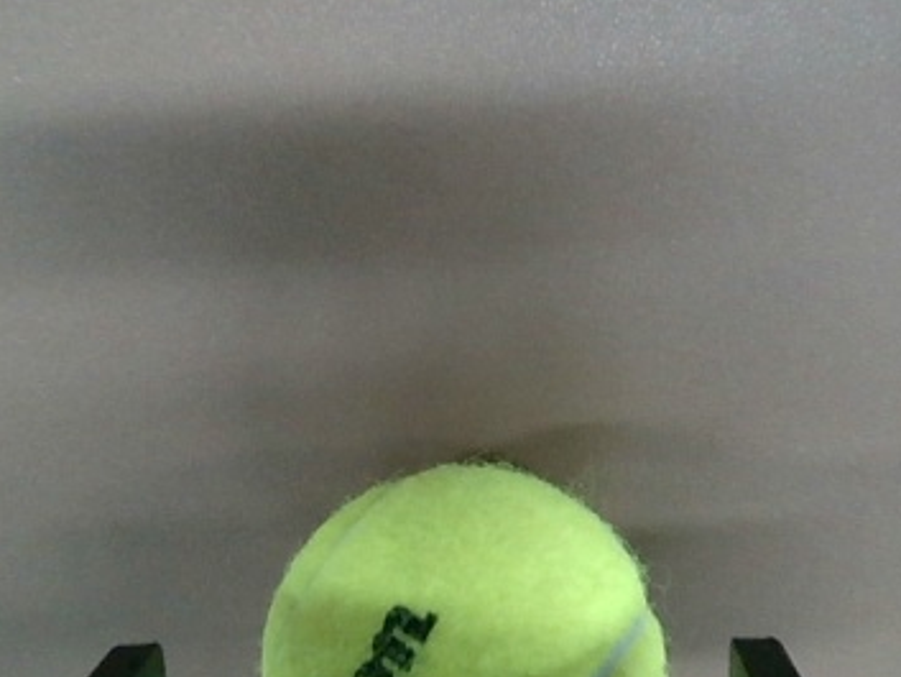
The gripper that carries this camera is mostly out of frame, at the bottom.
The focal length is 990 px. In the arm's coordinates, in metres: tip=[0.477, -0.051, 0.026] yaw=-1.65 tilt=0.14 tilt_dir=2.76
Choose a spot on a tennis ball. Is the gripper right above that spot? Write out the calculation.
Tennis ball: at (465, 650)
Where the gripper would land: (448, 662)
Error right in the image ≈ 0.005 m
Error up in the image ≈ 0.016 m
Image right, in the arm's axes = (cos(yaw), sin(yaw)) = (cos(-1.65), sin(-1.65)) = (-0.079, -0.997)
Image up, in the arm's axes = (-sin(yaw), cos(yaw)) = (0.997, -0.079)
Move = error right × image right + error up × image up = 0.005 × (-0.079, -0.997) + 0.016 × (0.997, -0.079) = (0.016, -0.006) m
Goal = tip + move = (0.477, -0.051) + (0.016, -0.006) = (0.493, -0.057) m
Length of the move = √(0.016² + (-0.006)²) = 0.017 m
Lined up (within 0.02 m)? 0.017 < 0.02, so yes
